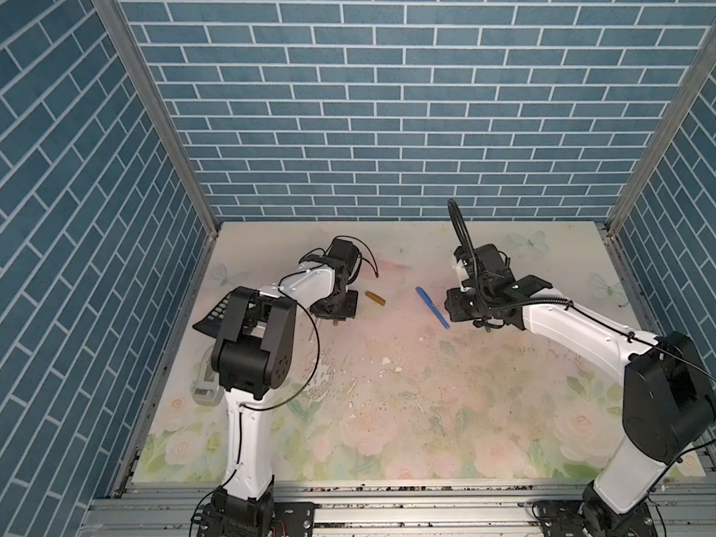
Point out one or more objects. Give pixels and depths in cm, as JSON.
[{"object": "black calculator", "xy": [210, 325], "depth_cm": 98.6}]
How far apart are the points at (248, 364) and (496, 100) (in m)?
0.782
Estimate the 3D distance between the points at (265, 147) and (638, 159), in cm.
97.0
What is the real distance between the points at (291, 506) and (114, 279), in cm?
55.8
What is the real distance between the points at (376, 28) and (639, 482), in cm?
90.0
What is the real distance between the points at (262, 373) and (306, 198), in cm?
72.3
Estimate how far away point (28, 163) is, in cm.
64.0
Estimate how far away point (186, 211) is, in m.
1.146
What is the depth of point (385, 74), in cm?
92.1
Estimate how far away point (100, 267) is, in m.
0.798
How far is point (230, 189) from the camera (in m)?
1.169
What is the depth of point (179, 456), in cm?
83.5
